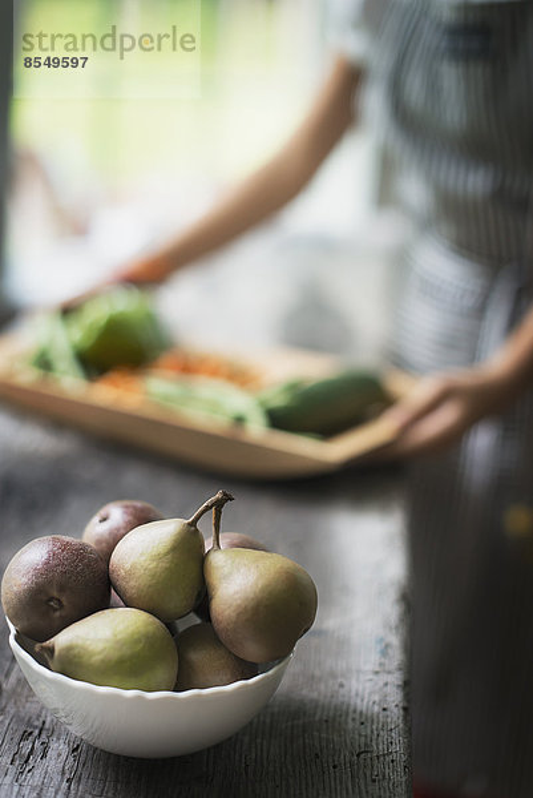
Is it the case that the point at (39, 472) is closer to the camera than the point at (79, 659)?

no

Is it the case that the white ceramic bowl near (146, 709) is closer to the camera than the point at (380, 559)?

yes

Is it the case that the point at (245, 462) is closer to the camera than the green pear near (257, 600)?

no

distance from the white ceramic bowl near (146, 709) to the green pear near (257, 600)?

approx. 89 mm

